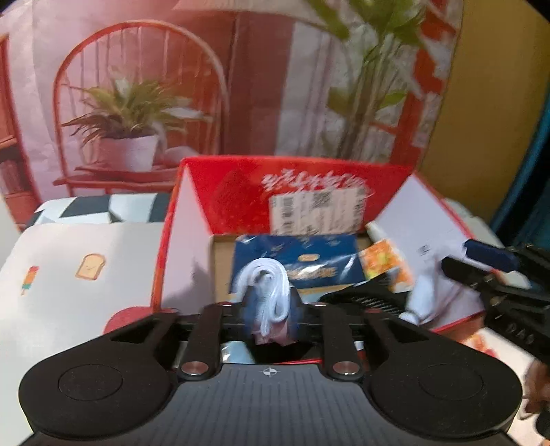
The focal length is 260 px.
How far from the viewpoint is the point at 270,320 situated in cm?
14.0

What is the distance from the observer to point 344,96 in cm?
46.4

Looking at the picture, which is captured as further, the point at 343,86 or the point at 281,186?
the point at 343,86

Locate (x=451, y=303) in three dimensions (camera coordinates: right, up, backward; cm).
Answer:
(15.3, -6.1, -17.3)

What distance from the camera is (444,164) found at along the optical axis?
21.84 inches

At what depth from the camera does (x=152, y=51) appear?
0.348 meters

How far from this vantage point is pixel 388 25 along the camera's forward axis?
1.150 ft

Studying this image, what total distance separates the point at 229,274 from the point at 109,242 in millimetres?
191

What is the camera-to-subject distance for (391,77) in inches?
17.02

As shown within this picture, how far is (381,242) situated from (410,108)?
0.389 meters

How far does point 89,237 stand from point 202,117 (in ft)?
1.009

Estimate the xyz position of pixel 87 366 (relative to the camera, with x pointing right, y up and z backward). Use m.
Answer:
(-0.050, -0.037, -0.050)

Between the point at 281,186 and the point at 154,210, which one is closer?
the point at 281,186

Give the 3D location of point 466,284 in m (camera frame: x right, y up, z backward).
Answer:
(0.136, -0.037, -0.138)

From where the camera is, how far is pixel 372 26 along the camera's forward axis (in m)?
0.355

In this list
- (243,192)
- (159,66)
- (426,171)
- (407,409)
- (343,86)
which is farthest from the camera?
(426,171)

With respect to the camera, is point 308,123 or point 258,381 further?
point 308,123

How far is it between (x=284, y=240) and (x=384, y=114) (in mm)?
427

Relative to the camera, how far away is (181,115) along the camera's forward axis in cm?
45.0

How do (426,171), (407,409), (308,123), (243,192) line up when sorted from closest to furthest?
(407,409) < (243,192) < (308,123) < (426,171)

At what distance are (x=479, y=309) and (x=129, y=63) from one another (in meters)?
0.608

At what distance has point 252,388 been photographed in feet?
0.174
